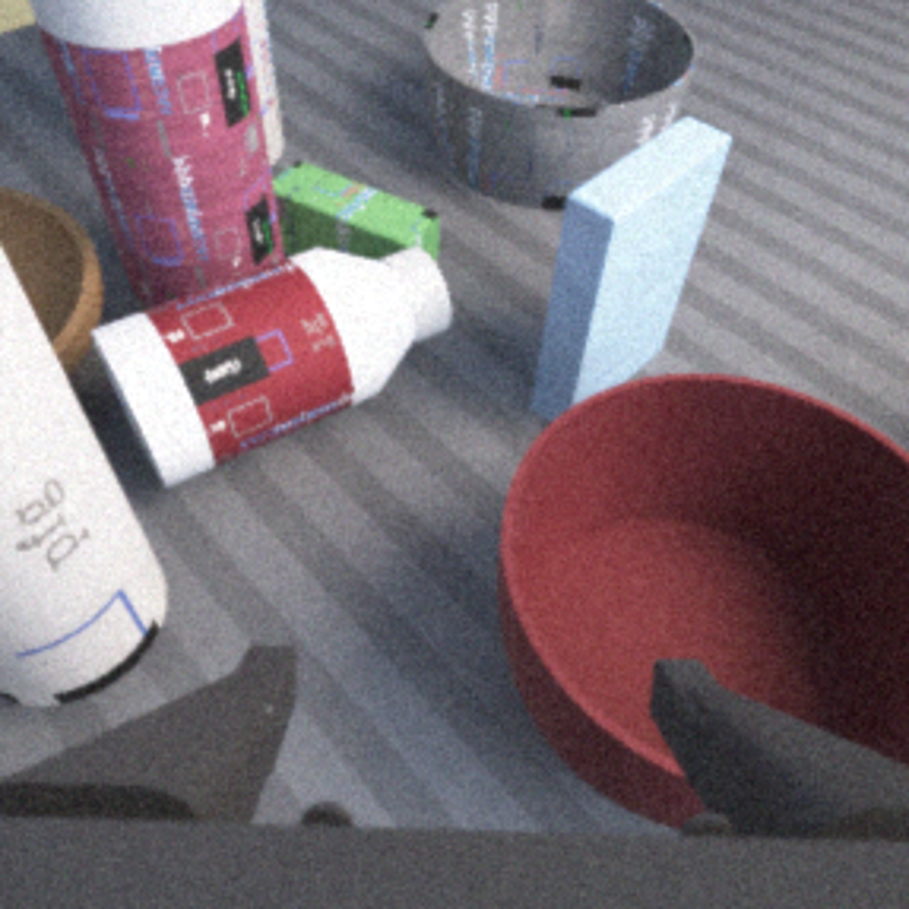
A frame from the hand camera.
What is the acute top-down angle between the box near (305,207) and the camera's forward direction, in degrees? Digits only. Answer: 63
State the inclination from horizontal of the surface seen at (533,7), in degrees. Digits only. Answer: 86
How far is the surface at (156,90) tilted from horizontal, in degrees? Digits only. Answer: 90
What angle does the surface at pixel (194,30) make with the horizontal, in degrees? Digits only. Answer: 89
